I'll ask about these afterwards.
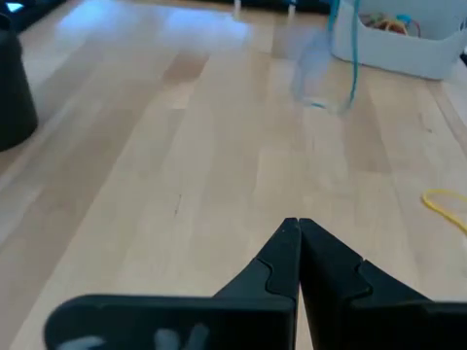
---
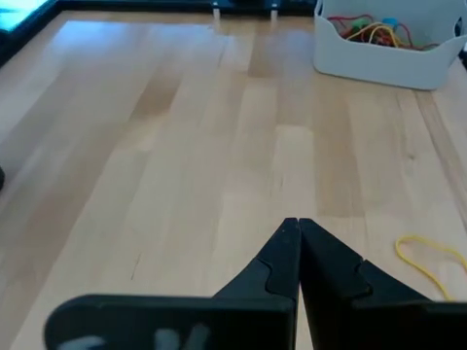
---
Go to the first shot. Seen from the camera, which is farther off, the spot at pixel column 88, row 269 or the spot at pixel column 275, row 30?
the spot at pixel column 275, row 30
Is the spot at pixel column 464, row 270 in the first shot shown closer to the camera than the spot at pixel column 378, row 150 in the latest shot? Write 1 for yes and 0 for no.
1
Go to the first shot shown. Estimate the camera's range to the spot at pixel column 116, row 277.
23.8 cm
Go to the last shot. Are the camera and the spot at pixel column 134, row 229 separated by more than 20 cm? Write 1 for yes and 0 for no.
1
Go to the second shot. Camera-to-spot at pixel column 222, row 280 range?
27.0 cm
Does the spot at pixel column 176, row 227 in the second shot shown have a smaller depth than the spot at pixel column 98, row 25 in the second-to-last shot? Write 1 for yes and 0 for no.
1
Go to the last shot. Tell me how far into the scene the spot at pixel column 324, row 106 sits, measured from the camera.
40.8 cm
